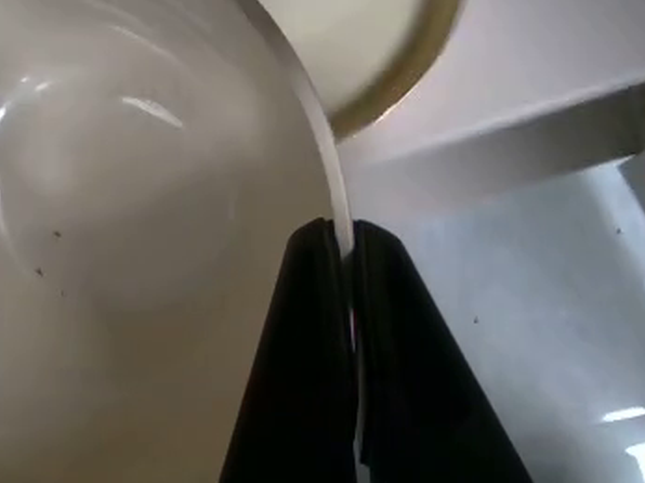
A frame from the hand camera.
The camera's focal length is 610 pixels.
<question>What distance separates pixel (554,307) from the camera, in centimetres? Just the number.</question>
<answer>63</answer>
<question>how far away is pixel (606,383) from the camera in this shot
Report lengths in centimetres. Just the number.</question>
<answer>61</answer>
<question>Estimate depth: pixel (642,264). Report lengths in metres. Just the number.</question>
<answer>0.61</answer>
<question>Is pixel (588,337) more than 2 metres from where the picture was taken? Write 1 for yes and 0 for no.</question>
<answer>0</answer>
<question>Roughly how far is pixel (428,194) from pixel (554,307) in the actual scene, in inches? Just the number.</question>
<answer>8</answer>
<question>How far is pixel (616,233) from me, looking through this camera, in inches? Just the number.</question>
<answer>24</answer>
